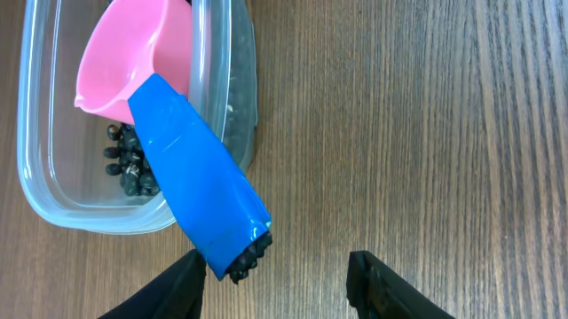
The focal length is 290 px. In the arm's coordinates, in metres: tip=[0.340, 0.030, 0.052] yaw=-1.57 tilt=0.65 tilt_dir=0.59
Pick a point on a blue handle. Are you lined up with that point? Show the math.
Blue handle: at (219, 212)
Where the gripper would land if lowered vertically: (327, 235)
Offset right in the picture ≈ -0.006 m
Offset up in the picture ≈ 0.019 m
Picture right, in the arm's axes = (cos(yaw), sin(yaw)) = (cos(-1.57), sin(-1.57)) = (0.001, -1.000)
Picture up, in the arm's axes = (-sin(yaw), cos(yaw)) = (1.000, 0.001)
Move = offset right × picture right + offset up × picture up = -0.006 × (0.001, -1.000) + 0.019 × (1.000, 0.001) = (0.019, 0.006) m
Goal = tip + move = (0.340, 0.030) + (0.019, 0.006) = (0.359, 0.036) m
Length of the move = √(0.019² + 0.006²) = 0.01992 m
Lined up (within 0.02 m)? 0.01992 < 0.02, so yes
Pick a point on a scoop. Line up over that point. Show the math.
Scoop: at (138, 45)
Where the gripper would land if lowered vertically: (327, 235)
Offset right in the picture ≈ -0.089 m
Offset up in the picture ≈ 0.099 m
Picture right, in the arm's axes = (cos(yaw), sin(yaw)) = (cos(-1.57), sin(-1.57)) = (0.001, -1.000)
Picture up, in the arm's axes = (-sin(yaw), cos(yaw)) = (1.000, 0.001)
Move = offset right × picture right + offset up × picture up = -0.089 × (0.001, -1.000) + 0.099 × (1.000, 0.001) = (0.099, 0.089) m
Goal = tip + move = (0.340, 0.030) + (0.099, 0.089) = (0.439, 0.119) m
Length of the move = √(0.099² + 0.089²) = 0.133 m
Lined up before moving (within 0.02 m)? 0.133 ≥ 0.02, so no
